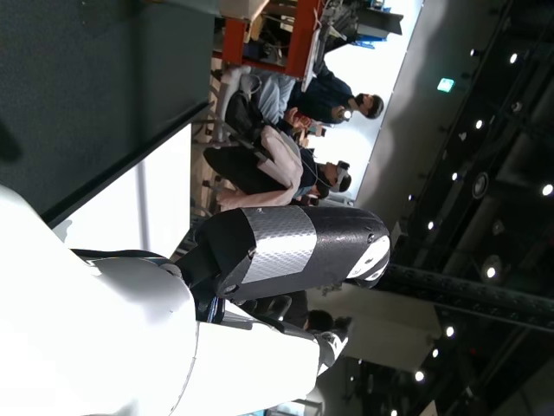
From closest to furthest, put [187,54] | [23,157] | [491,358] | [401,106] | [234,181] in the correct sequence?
1. [23,157]
2. [187,54]
3. [234,181]
4. [491,358]
5. [401,106]

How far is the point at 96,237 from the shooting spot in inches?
12.36

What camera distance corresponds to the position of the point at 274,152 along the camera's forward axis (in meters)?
1.686

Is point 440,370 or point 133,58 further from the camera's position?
point 440,370

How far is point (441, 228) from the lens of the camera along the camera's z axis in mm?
4702

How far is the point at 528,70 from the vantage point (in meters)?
3.759

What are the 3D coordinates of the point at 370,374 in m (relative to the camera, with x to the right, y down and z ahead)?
(1.102, 2.016, 4.122)

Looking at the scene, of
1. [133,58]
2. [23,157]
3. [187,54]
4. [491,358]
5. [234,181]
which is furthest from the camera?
[491,358]

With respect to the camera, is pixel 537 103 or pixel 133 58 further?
pixel 537 103

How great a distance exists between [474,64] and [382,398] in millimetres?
4433

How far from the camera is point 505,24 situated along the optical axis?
415.8cm

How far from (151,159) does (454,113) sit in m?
5.120

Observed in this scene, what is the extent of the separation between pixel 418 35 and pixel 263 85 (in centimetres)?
326.3

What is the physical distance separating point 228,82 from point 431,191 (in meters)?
4.171

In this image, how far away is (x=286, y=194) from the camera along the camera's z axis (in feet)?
5.585

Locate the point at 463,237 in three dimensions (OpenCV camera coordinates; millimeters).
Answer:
(2308, 346, 4232)

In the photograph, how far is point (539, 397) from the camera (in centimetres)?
292.5

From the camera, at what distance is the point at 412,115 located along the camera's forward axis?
462.3cm

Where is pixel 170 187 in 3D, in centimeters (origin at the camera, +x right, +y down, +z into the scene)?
(-14.9, -3.1, 46.2)

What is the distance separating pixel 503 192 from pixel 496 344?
5.454 ft

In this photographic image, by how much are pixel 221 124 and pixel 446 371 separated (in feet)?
13.702

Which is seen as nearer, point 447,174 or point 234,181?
point 234,181

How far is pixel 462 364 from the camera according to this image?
3.827 m
